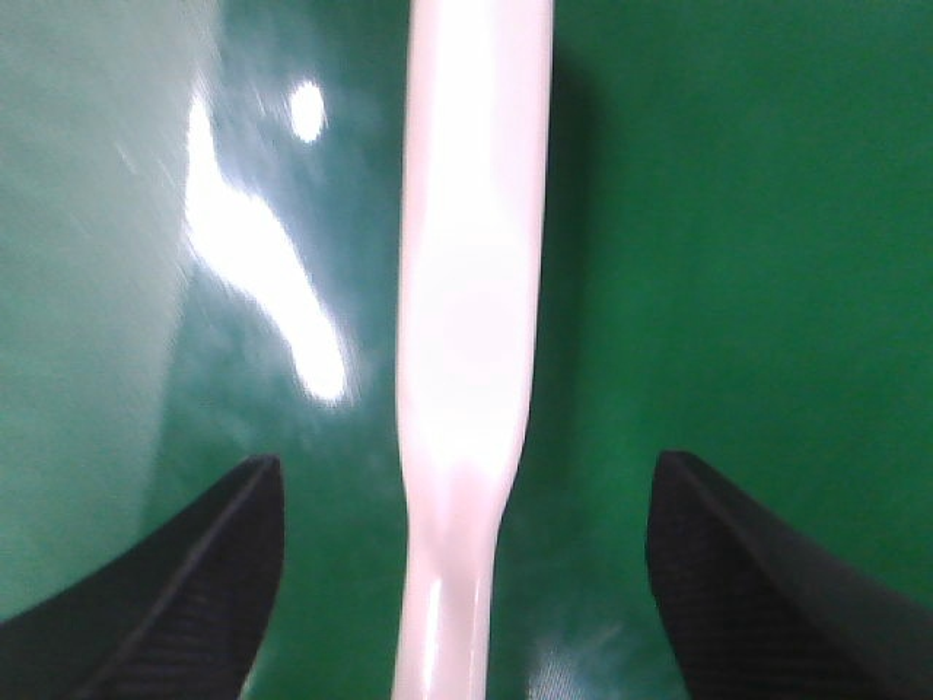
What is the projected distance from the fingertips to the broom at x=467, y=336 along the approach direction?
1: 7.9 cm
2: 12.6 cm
1
